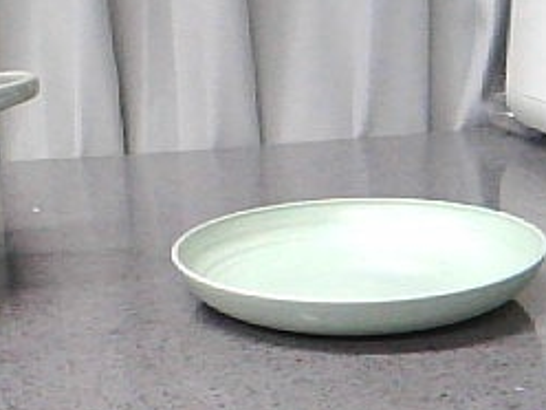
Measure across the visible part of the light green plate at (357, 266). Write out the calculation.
Physical span ≈ 18.6 cm
Opposite edges: (177, 266), (538, 266)
Span in pixels = 538 − 177 = 361 px
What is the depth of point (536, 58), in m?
0.88
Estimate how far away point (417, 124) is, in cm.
102.3
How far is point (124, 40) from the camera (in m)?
1.02
